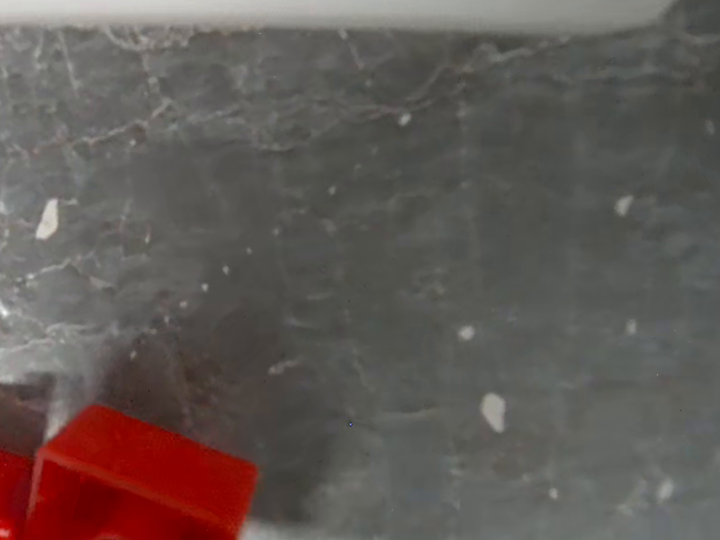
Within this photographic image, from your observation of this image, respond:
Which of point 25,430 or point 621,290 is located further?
point 621,290

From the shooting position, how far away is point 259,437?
0.11m

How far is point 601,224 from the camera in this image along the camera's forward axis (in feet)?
0.39

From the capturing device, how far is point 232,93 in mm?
98

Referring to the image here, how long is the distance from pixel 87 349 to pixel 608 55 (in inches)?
3.80

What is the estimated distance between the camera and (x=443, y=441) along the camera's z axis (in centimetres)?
12.1

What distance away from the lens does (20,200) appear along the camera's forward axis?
9.2cm

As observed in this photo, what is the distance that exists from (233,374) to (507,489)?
0.05 m

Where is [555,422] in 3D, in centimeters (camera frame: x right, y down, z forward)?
(3.1, 2.5, 12.5)

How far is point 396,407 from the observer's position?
11.7cm

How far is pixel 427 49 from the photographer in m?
0.10

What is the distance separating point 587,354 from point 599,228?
0.067 feet

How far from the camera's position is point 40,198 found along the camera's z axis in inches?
3.65

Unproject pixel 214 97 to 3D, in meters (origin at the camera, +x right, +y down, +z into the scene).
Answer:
(-0.024, -0.027, 0.098)

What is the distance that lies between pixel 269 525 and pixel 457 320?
1.94 inches

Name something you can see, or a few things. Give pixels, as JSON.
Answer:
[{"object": "loose red brick", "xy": [130, 508]}]
